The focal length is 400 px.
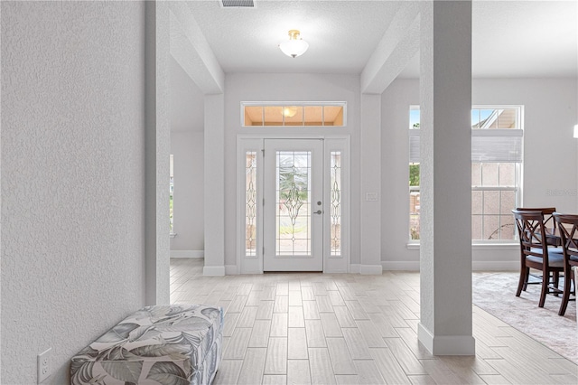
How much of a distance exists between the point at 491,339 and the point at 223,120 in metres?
4.21

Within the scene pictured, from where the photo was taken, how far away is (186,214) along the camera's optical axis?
24.8 ft

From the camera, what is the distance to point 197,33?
4.05 m

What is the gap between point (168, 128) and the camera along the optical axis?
2908mm

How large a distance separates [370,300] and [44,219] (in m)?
3.40

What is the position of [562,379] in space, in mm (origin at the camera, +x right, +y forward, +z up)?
(1644, 2410, -1122)

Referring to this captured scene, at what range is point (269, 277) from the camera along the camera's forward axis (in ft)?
18.1

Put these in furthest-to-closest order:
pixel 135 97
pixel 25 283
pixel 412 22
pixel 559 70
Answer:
pixel 559 70, pixel 412 22, pixel 135 97, pixel 25 283

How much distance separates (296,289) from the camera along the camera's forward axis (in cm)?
477

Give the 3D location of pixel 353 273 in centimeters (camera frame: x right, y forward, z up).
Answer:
(93, 575, -116)

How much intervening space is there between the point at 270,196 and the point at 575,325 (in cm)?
376

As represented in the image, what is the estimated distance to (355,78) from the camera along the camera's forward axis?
5.79 metres

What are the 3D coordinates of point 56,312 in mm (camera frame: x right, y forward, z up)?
(-993, 1710, -511)

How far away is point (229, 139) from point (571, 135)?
5.08 metres

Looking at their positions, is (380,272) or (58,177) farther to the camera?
(380,272)

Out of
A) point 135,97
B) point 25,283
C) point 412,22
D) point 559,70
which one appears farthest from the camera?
point 559,70

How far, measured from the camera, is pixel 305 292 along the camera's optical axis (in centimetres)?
463

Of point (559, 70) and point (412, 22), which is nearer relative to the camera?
point (412, 22)

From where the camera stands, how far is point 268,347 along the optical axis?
115 inches

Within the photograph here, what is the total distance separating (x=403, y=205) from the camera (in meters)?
6.02

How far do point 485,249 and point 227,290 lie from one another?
393 centimetres

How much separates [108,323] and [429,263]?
6.94 ft

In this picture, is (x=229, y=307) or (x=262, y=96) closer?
(x=229, y=307)
